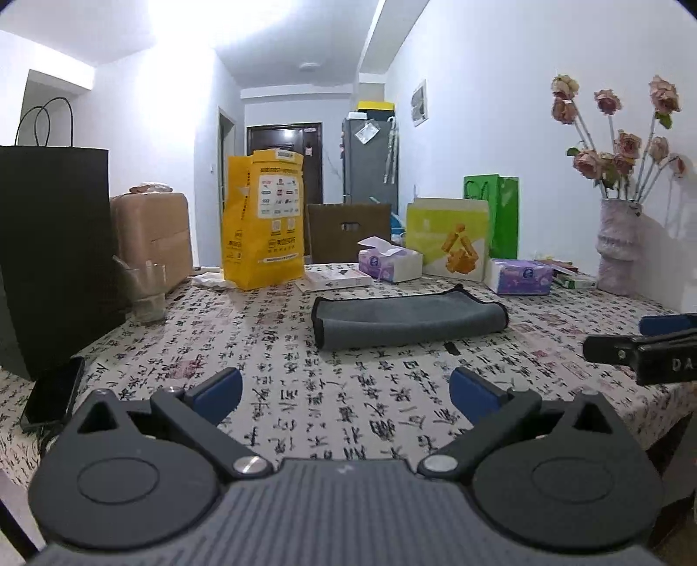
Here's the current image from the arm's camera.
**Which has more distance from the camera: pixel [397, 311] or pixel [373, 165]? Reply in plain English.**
The more distant is pixel [373, 165].

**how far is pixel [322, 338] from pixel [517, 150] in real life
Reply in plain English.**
Looks like 49.2 inches.

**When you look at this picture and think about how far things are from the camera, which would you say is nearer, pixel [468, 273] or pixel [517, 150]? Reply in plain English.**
Pixel [468, 273] is the nearer one.

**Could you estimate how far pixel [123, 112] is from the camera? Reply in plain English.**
89.3 inches, roughly.

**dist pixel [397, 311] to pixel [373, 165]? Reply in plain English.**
Just about 118.3 inches.

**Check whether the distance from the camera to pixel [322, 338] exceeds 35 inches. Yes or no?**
no

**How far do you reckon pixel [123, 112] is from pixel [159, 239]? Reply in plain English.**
The distance is about 117.0 inches.

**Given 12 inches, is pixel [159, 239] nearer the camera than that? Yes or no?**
no

